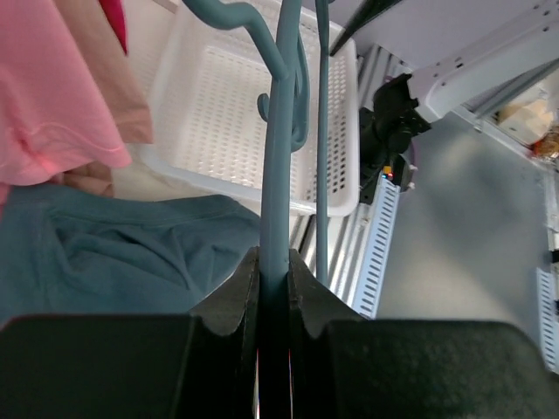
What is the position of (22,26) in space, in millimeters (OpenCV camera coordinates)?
(-138, -99, 180)

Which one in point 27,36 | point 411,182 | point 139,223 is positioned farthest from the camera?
point 411,182

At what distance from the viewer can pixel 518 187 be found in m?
0.750

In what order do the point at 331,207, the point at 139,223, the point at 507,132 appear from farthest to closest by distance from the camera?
the point at 507,132 → the point at 331,207 → the point at 139,223

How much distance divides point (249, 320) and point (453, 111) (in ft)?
2.752

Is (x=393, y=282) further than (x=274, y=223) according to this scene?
Yes

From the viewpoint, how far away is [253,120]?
1.782 ft

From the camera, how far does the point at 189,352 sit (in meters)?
0.037

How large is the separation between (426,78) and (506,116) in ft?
1.598

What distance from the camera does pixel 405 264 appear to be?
1.796 ft

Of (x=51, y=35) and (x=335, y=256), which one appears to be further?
(x=335, y=256)

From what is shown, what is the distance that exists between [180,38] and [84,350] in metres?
0.470

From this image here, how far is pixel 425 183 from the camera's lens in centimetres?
63.9

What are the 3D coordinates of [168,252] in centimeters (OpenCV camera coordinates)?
(-12.0, 4.3, 36.1)

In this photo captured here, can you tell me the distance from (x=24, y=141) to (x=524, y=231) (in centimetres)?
83.0

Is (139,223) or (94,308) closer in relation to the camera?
(94,308)

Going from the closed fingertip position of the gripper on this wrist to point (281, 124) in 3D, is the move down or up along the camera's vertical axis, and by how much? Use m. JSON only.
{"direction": "up", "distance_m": 0.052}

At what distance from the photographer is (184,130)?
487 mm

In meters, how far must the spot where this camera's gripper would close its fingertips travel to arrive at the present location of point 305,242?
0.353

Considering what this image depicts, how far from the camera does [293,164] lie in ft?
1.770

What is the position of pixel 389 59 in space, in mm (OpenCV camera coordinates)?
(244, -342, 755)

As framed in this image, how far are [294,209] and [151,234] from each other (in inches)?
6.39

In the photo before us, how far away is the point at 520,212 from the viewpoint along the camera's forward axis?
715 millimetres

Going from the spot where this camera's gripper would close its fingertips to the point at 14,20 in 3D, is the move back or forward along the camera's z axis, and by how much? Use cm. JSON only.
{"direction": "forward", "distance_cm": 2.8}

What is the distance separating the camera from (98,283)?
31.6 centimetres

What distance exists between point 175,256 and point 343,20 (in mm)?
633

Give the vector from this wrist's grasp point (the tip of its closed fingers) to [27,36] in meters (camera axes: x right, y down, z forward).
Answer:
(-0.137, -0.116, 0.036)
